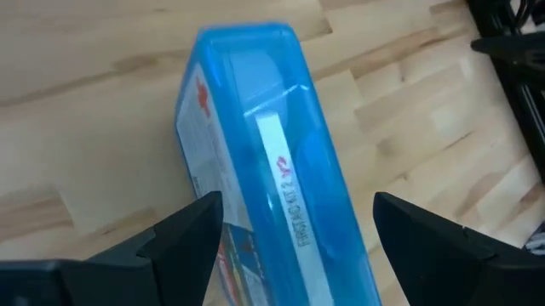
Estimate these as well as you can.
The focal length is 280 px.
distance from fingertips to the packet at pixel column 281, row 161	2.1 cm
